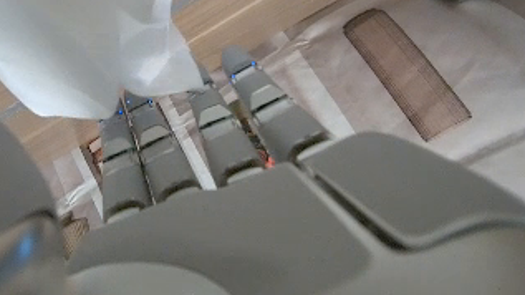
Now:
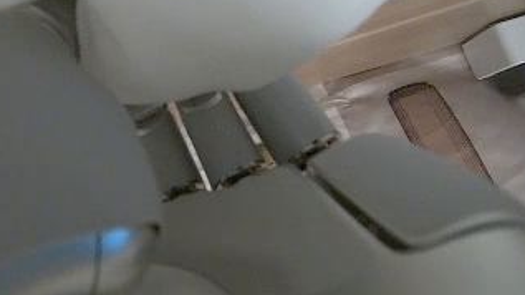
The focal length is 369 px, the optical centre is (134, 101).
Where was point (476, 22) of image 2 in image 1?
out of view
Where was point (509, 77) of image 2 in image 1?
out of view
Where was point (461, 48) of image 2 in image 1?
out of view
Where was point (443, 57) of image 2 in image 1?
out of view
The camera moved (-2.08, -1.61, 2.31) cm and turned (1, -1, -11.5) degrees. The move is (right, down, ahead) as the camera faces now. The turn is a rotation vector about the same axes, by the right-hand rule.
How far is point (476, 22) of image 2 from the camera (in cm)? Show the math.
Match in image 1: out of view, so can't triangulate
Estimated depth ≈ 37.5 cm
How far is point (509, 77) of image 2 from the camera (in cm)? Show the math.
Match in image 1: out of view, so can't triangulate
Estimated depth ≈ 40.0 cm
